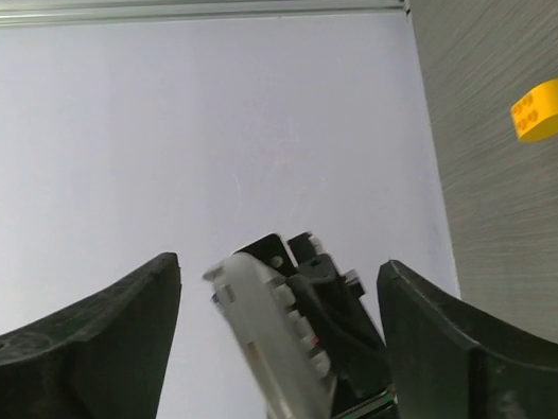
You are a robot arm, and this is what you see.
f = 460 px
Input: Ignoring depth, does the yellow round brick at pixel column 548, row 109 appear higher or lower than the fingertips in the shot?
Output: higher
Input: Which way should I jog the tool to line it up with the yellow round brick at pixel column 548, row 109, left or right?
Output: right
